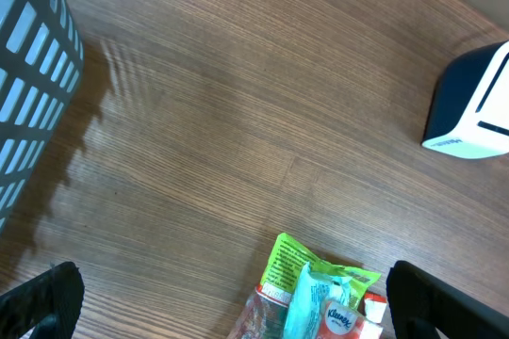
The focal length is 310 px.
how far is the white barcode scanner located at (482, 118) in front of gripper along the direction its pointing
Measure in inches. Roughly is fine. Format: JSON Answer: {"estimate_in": 10}
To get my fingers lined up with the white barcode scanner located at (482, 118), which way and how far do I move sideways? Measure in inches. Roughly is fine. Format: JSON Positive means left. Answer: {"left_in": -11}
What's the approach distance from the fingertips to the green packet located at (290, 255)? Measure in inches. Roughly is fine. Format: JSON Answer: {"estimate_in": 8}
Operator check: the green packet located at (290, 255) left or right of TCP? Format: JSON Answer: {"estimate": "right"}
